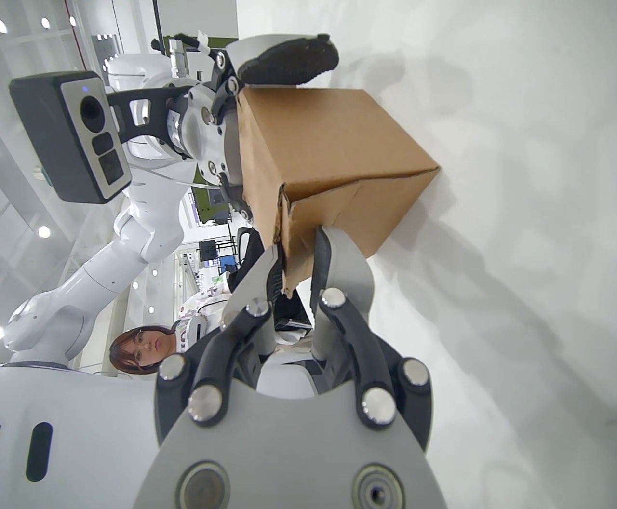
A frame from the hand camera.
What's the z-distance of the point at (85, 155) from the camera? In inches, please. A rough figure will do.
Estimated at 4 inches.
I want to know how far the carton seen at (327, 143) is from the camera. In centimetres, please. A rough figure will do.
10 centimetres from the camera.
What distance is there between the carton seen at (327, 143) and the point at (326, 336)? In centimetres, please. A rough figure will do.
Close to 8 centimetres.
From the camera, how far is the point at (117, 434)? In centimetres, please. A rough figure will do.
The depth is 31 centimetres.
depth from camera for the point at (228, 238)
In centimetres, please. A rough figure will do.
It's roughly 586 centimetres from the lens.
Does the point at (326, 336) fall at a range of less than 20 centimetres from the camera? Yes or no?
yes
